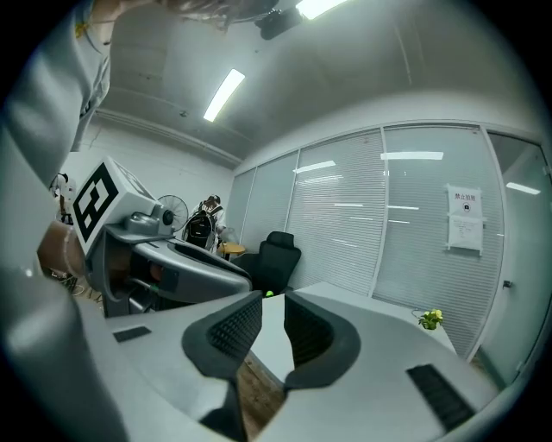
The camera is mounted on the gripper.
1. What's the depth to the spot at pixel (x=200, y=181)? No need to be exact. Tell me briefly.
From the lens, the spot at pixel (x=200, y=181) is about 2.6 meters away.
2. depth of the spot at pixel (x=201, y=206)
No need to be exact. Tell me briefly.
The distance between the lens and the spot at pixel (x=201, y=206) is 1.3 meters.
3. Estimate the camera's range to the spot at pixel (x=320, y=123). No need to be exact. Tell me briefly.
The distance between the lens and the spot at pixel (x=320, y=123) is 1.5 meters.
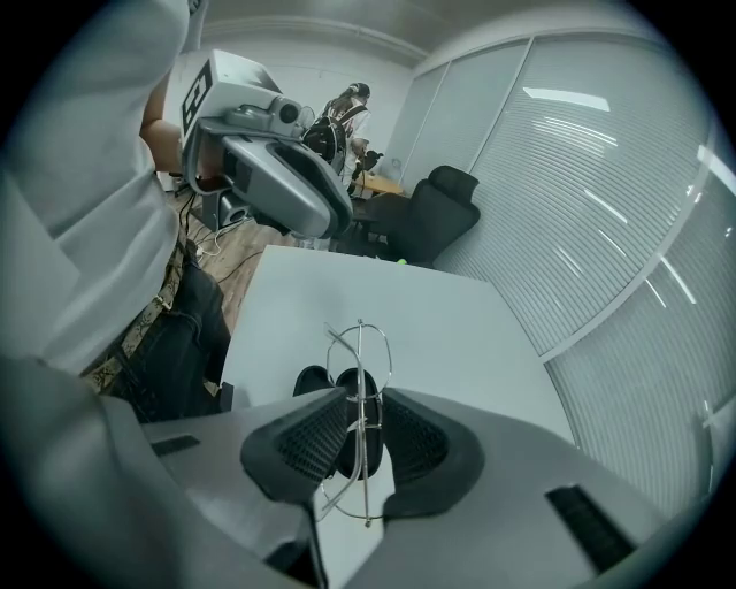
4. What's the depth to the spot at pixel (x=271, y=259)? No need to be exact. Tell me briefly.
From the lens, the spot at pixel (x=271, y=259) is about 0.4 meters away.
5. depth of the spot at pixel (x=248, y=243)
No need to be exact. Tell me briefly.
The distance between the lens and the spot at pixel (x=248, y=243) is 1.4 meters.
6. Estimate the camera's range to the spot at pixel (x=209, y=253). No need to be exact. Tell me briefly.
The distance between the lens and the spot at pixel (x=209, y=253) is 1.2 meters.
